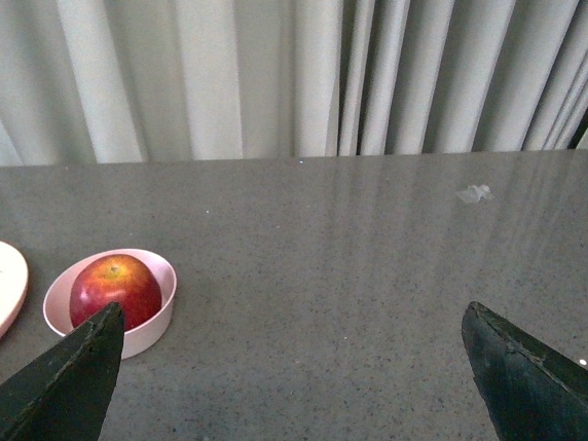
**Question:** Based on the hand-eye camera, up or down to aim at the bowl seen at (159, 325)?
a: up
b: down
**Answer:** b

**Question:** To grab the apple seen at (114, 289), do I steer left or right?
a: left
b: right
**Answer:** a

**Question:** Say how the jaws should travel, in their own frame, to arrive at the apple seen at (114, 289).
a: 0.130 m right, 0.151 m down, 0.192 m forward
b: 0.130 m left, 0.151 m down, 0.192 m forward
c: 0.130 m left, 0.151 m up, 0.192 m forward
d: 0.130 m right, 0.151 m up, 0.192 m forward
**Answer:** b

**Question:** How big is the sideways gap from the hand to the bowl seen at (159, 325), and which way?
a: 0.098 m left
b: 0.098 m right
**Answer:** a

